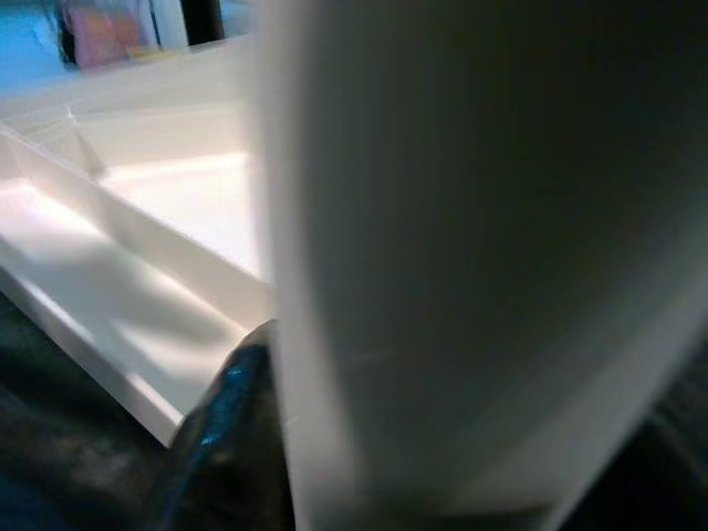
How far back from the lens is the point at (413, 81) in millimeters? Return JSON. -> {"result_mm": 74}
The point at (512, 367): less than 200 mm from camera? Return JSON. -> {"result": true}
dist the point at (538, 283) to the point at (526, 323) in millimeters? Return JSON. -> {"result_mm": 8}
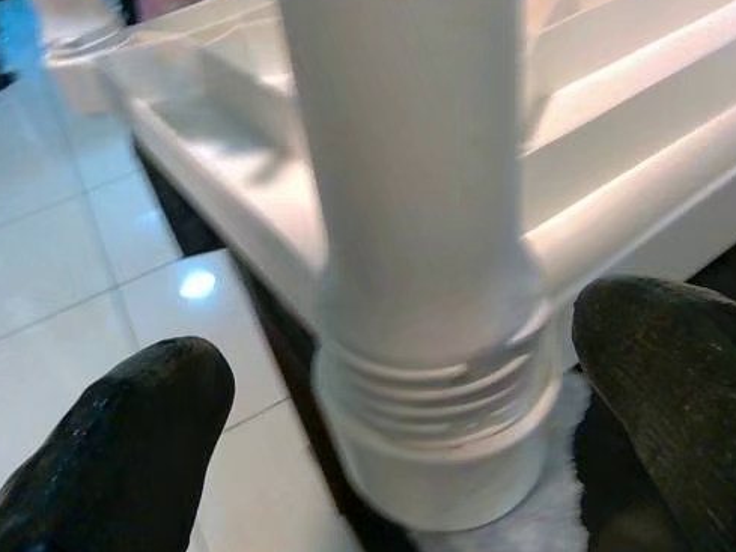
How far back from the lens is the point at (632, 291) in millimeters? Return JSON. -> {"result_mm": 92}
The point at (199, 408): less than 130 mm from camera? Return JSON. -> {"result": true}
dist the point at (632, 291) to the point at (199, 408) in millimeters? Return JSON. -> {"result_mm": 67}
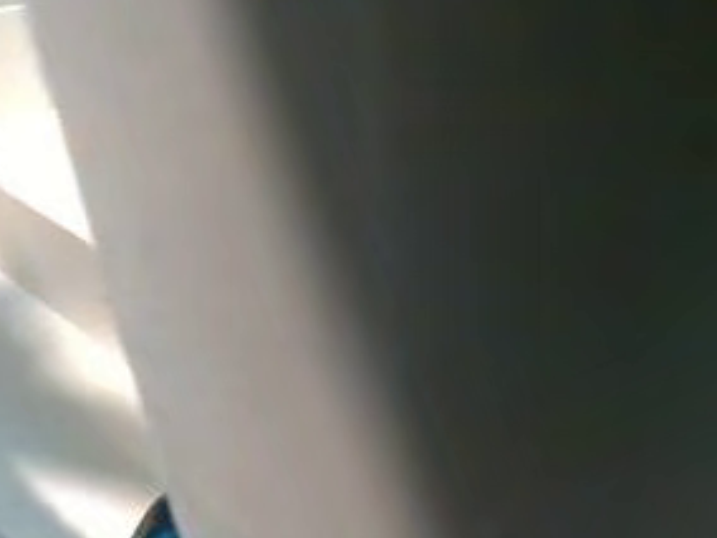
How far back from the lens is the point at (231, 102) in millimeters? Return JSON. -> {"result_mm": 48}
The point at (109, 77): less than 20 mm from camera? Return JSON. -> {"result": false}
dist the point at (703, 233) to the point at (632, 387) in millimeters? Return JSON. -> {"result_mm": 9}
